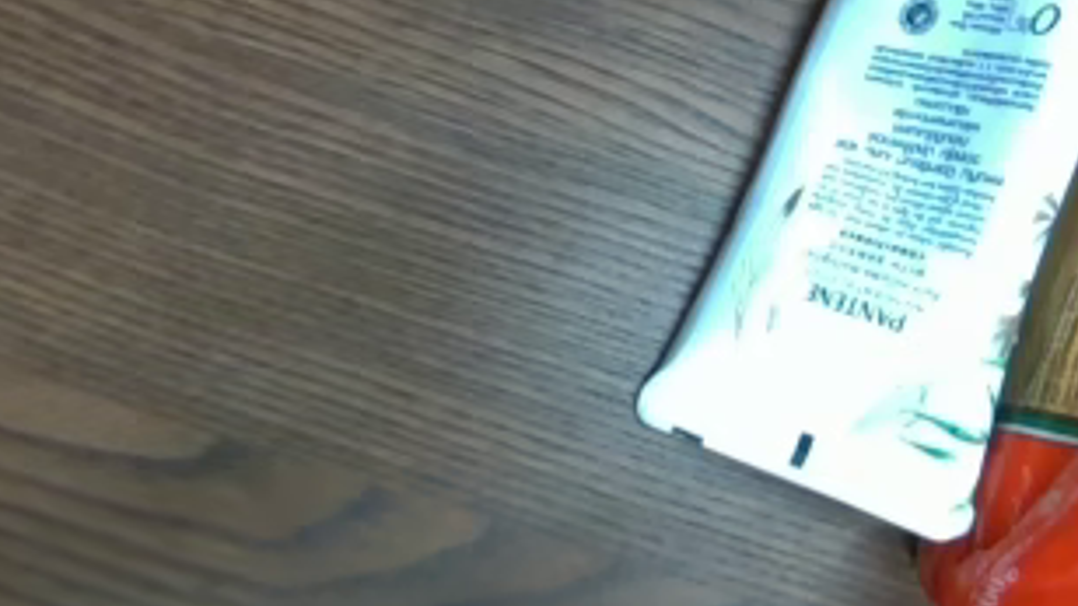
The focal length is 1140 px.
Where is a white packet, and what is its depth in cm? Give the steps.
Position in the image: (827, 380)
Endpoints: (797, 82), (1074, 171)
Span in the image = √((1074 - 797)² + (171 - 82)²) = 291 px
Actual span ≈ 6.1 cm
Distance = focal length · actual span / span in the image = 1140 · 6.1 / 291 = 23.9 cm
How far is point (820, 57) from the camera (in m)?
0.252
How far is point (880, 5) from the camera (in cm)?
24.4
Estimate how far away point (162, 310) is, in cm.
27.4
